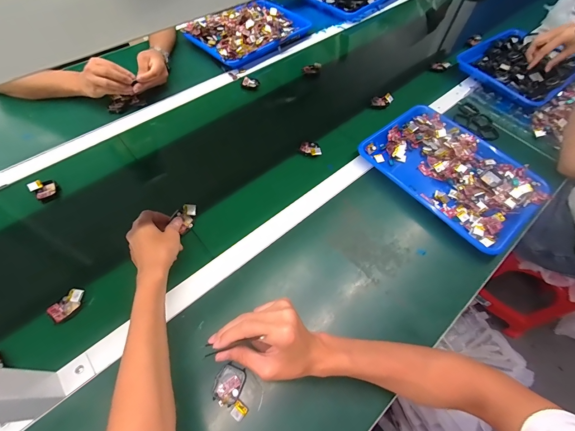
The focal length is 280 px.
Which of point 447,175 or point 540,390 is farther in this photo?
point 540,390

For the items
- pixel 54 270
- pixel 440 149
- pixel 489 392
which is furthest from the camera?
pixel 54 270

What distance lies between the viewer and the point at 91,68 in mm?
601

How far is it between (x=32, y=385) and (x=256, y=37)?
2.947 feet

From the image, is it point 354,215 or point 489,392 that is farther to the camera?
point 354,215

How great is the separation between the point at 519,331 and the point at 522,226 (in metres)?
0.80

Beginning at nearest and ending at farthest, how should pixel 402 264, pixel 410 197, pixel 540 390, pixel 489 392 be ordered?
pixel 489 392
pixel 402 264
pixel 410 197
pixel 540 390

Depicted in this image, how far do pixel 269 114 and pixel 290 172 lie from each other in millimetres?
1205

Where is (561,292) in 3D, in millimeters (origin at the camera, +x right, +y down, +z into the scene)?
(821, 231, 849)

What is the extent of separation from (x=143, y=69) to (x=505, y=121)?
894 mm

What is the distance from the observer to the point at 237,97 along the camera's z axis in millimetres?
754

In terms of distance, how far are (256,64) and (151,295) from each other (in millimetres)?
689

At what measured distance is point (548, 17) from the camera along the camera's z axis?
3.035 feet

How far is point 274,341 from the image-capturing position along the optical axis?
320 millimetres

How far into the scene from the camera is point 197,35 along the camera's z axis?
2.644 feet

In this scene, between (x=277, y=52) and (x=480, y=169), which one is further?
(x=277, y=52)

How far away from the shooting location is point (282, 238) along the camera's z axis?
20.30 inches

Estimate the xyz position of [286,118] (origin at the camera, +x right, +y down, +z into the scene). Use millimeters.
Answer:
(-3, -599, 1746)

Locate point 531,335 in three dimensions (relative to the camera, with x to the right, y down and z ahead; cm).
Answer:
(92.5, 45.7, 107.4)

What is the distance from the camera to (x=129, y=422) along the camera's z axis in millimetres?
277

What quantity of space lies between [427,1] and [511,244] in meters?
1.10

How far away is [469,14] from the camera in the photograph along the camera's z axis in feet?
5.46

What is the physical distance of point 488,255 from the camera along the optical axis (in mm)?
493
